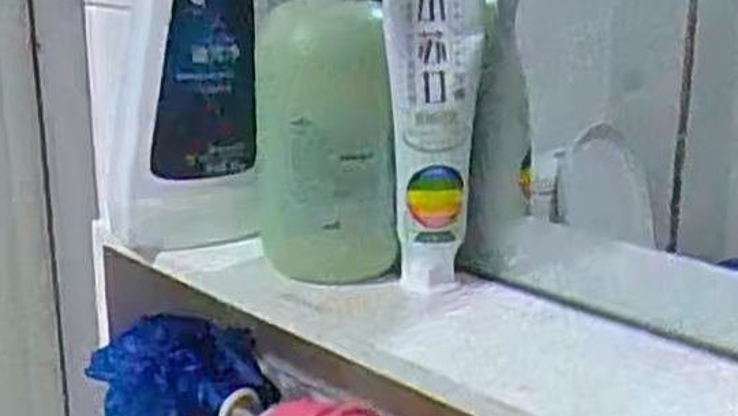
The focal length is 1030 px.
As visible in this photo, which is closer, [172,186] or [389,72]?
[389,72]

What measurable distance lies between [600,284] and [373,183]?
0.141 m

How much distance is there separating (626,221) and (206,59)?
0.232m

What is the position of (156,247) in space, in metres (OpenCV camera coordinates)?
(-0.113, 0.021, 0.537)

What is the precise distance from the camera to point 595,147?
21.05 inches

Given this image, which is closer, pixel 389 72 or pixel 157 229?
pixel 389 72

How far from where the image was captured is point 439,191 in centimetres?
46.7

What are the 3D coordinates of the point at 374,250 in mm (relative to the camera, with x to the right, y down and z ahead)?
(2, 20, 484)

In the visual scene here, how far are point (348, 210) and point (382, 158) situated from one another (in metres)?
0.030

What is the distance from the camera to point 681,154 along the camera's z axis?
0.546 metres

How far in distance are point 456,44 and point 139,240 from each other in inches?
7.77

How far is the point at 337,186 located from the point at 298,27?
0.267 feet

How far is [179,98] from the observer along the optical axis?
20.78 inches

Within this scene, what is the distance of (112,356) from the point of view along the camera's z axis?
1.858 ft

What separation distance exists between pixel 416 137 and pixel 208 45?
0.426ft

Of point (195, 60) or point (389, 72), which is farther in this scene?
point (195, 60)

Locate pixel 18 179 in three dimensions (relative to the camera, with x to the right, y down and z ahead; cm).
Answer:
(-28.9, -2.4, 82.6)

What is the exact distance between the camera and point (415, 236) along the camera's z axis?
478mm

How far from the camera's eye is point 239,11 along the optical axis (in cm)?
51.6

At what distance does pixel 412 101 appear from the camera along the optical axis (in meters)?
0.464

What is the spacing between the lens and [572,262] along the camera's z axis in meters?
0.535
